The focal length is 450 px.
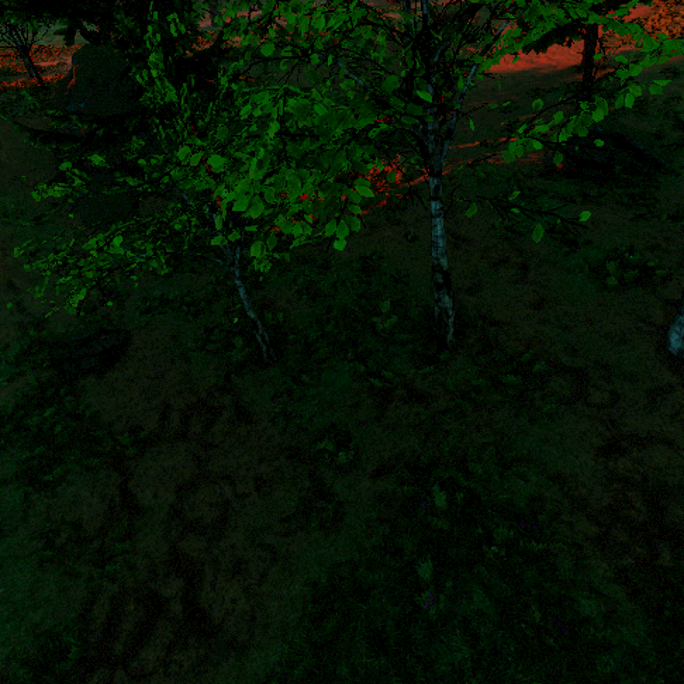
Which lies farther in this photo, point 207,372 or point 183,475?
point 207,372

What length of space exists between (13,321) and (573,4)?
14.0 meters

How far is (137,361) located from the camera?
29.9 feet

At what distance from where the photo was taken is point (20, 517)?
6.85 meters

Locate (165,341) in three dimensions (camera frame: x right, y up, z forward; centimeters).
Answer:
(-380, 5, 958)

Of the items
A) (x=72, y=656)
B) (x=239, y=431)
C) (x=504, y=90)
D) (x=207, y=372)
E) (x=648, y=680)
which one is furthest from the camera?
(x=504, y=90)

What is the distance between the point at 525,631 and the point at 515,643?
159 mm

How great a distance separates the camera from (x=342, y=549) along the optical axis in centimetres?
593

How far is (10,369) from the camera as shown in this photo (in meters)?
10.4

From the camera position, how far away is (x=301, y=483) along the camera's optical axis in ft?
22.1

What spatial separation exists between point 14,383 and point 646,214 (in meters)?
14.1

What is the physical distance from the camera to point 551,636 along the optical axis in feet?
15.8

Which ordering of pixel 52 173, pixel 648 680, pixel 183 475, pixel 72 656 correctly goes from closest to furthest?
pixel 648 680, pixel 72 656, pixel 183 475, pixel 52 173

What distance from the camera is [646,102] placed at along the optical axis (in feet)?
50.1

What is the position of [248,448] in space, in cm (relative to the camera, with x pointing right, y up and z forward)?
(-152, -167, 740)

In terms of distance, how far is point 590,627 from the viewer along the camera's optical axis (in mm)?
4847

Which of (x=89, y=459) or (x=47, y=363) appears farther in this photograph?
(x=47, y=363)

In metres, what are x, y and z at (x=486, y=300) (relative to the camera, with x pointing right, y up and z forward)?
(2.76, 0.84, 8.71)

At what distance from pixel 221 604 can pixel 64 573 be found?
2.34 metres

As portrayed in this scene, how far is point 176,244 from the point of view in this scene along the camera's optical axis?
13.7 metres

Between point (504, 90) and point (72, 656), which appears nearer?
point (72, 656)

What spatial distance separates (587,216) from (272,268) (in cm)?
800

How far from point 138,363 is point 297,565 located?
17.4 feet
